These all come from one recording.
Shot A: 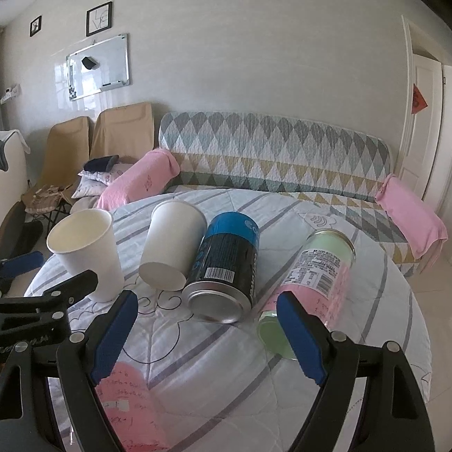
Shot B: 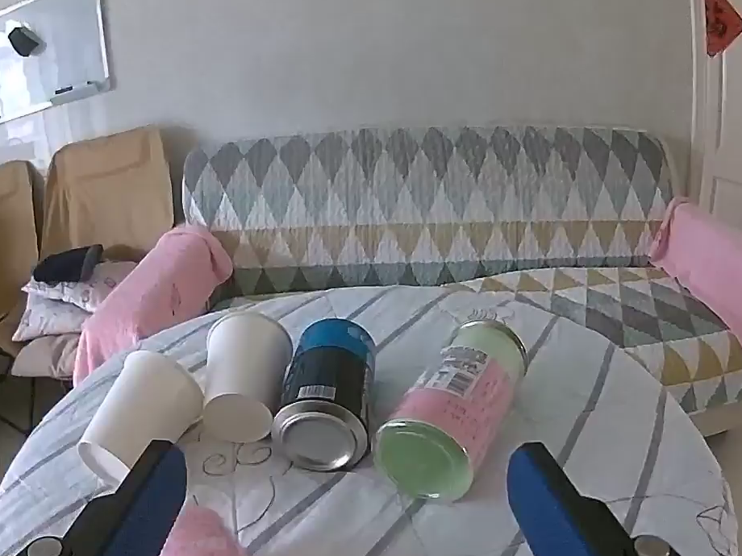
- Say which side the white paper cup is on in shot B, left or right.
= left
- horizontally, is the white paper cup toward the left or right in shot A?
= left
